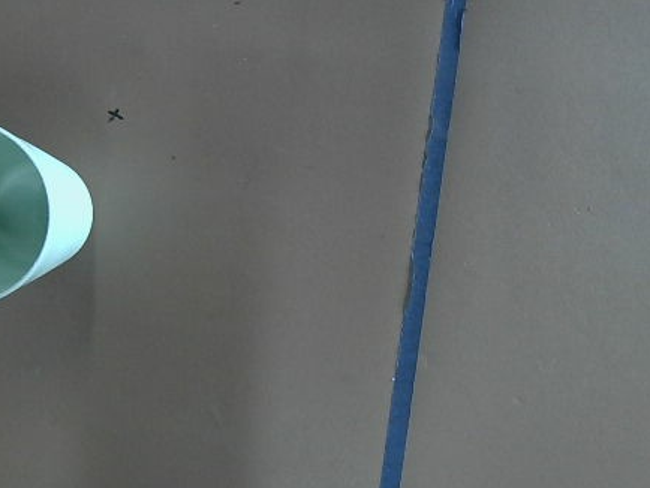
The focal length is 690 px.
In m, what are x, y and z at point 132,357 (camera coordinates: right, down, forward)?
(-0.100, 0.059, 0.354)

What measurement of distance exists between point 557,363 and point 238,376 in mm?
161

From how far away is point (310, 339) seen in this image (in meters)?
0.355

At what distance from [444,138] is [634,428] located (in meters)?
0.173

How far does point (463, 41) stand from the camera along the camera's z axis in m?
0.349

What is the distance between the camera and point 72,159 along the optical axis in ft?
1.148

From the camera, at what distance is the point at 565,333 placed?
14.00 inches

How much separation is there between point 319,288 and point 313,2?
14.4 cm

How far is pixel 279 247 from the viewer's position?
0.353m

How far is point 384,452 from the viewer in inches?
14.08

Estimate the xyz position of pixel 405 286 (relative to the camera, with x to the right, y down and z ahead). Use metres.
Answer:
(0.040, 0.022, 0.354)

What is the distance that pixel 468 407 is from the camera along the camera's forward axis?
357 millimetres

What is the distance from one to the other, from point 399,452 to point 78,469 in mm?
167

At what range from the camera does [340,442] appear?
357 millimetres

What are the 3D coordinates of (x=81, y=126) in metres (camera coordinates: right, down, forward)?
(-0.126, -0.061, 0.349)

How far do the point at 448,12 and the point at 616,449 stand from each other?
23.4 centimetres

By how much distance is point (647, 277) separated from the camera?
0.355 meters

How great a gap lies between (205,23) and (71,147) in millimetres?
94
